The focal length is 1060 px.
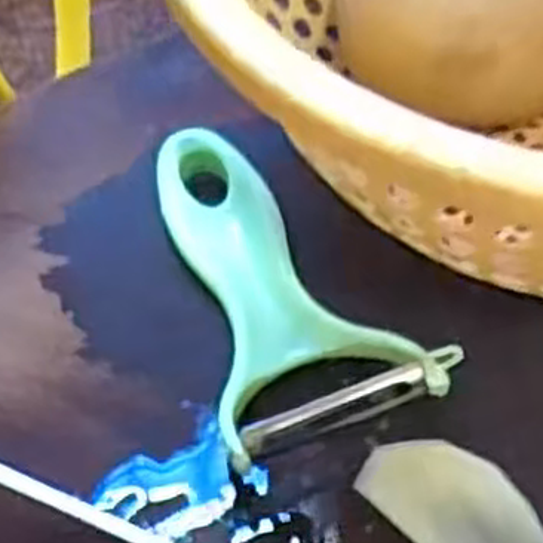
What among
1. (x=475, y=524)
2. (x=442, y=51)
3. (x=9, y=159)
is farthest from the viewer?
(x=9, y=159)

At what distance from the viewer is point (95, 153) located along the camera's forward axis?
0.361m

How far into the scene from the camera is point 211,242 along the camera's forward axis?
0.317 meters

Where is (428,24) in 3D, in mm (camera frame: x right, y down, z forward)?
(43, -67, 299)

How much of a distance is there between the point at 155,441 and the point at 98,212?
0.290 ft

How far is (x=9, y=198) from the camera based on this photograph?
34.7 centimetres

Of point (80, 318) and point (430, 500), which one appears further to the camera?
point (80, 318)

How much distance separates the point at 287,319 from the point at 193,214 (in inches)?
1.92

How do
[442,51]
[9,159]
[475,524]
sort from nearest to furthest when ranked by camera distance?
[475,524]
[442,51]
[9,159]

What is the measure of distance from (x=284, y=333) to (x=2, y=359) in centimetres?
8.1

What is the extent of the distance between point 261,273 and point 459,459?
0.262 feet

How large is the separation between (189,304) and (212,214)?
0.029m

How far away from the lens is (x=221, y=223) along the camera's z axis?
0.321m

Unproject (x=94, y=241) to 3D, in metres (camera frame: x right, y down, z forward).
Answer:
(-0.055, -0.009, 0.332)

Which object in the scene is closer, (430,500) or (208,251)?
(430,500)

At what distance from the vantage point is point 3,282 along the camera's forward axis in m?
0.322

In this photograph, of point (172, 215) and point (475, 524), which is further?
point (172, 215)

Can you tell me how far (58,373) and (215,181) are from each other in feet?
0.265

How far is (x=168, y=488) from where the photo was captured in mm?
273

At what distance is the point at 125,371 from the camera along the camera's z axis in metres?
0.300

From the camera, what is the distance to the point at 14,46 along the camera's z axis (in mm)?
457

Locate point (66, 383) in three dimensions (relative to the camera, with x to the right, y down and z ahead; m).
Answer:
(-0.058, 0.032, 0.297)

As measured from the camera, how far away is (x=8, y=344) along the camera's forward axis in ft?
1.002
